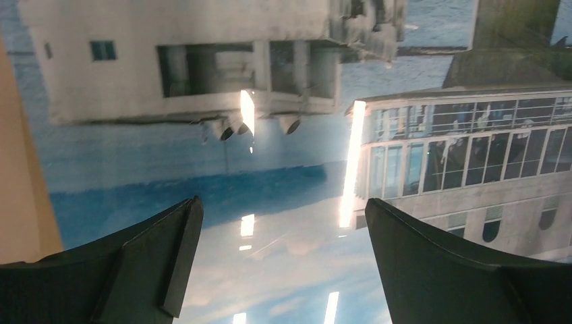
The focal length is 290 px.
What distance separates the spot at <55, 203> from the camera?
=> roughly 0.134 m
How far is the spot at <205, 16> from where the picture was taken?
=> roughly 0.131 m
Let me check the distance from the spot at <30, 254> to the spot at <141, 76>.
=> roughly 0.101 m
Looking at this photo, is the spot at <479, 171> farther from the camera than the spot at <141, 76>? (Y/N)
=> Y
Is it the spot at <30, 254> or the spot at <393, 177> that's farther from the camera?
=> the spot at <393, 177>
